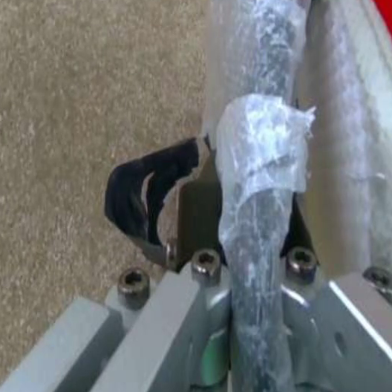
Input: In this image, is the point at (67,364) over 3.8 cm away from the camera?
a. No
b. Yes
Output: b.
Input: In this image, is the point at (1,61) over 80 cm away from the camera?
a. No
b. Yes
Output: a.
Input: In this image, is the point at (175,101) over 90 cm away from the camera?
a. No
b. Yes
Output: a.
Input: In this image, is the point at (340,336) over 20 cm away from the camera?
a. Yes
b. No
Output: b.
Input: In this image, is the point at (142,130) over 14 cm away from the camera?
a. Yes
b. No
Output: a.
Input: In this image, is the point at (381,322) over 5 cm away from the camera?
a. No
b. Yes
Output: b.
